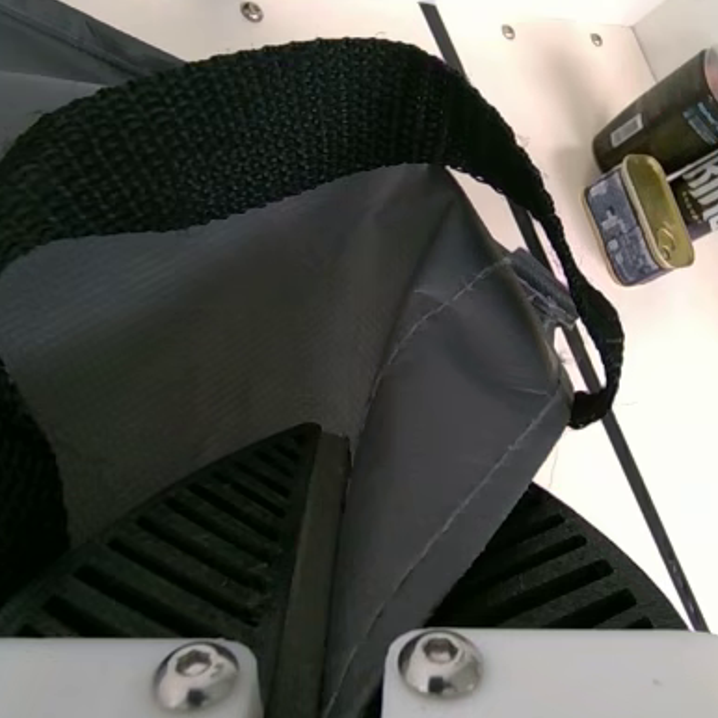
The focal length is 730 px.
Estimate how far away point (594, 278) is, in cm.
58.2
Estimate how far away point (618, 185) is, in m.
0.574
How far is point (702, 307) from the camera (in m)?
0.672
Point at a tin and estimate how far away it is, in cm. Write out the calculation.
Pixel: (633, 212)
Edges: (616, 166), (658, 276)
Apparent size = sqrt((658 - 616)^2 + (276 - 166)^2) = 118 px
Real size ≈ 9.3 cm
Distance from the camera = focal length * real size / apparent size = 730 * 9.3 / 118 = 57.5 cm
